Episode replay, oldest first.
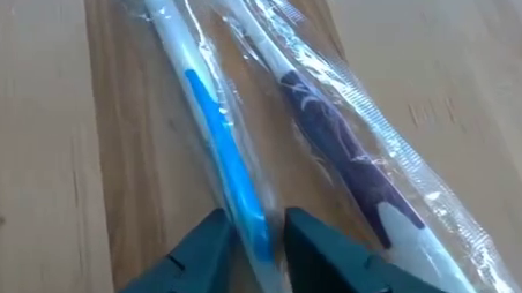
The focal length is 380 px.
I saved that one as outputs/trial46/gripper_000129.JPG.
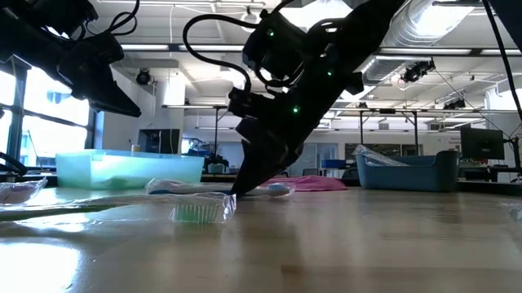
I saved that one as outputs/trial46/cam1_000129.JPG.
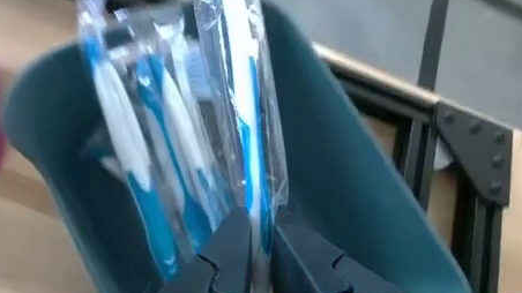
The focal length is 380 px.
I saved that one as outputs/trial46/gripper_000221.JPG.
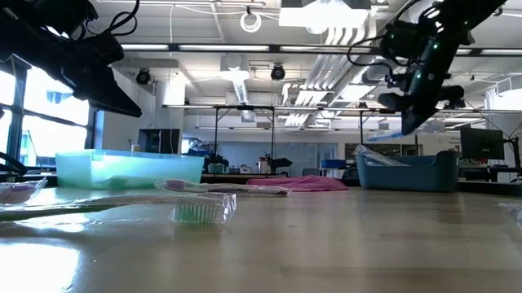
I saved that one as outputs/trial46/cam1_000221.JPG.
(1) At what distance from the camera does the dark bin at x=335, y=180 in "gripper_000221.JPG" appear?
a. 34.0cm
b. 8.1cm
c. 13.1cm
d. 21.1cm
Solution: d
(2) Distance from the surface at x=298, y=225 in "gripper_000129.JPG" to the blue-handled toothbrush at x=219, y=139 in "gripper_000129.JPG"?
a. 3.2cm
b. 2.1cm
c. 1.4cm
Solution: a
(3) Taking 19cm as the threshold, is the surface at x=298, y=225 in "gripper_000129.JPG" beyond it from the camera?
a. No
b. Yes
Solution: a
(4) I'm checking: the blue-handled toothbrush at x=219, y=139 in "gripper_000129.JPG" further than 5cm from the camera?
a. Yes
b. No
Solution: a
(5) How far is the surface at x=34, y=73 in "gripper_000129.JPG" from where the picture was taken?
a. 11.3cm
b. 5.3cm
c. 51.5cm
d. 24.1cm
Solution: a
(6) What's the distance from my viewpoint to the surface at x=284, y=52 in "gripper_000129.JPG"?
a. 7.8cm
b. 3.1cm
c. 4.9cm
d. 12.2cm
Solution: d
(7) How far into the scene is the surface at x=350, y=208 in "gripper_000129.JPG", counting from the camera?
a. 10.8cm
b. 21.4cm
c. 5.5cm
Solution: a
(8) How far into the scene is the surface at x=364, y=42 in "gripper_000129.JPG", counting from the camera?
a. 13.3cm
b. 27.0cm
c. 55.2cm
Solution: a
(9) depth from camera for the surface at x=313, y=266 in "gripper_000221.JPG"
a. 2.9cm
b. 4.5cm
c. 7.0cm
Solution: c
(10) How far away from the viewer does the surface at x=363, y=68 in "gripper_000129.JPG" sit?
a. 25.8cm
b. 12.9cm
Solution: b
